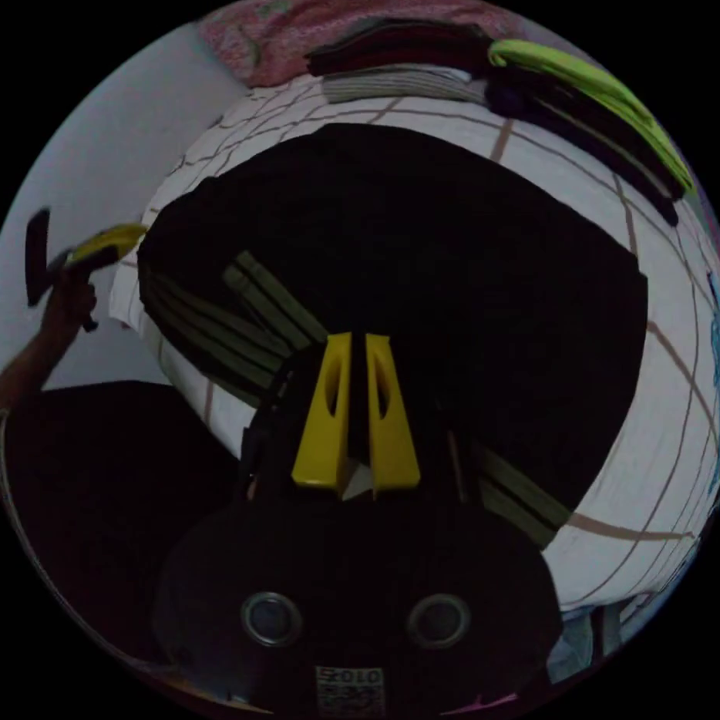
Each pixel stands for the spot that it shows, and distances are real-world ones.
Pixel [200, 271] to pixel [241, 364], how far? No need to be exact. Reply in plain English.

5 inches

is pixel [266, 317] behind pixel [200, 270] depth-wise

No.

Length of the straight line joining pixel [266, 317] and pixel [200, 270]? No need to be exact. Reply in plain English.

Straight line: 5 inches.

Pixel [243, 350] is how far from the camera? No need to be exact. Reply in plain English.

7 inches or so.

